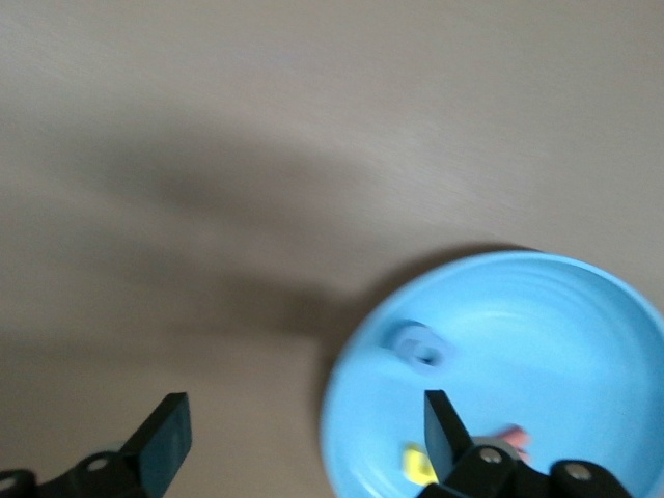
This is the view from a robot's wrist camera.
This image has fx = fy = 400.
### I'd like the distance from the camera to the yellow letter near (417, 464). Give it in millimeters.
234

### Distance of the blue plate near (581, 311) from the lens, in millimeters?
219

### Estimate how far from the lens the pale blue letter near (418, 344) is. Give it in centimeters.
22.2

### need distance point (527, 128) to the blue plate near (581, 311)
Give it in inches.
4.1

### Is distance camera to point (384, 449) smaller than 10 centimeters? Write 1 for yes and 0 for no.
0

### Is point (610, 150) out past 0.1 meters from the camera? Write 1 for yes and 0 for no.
1

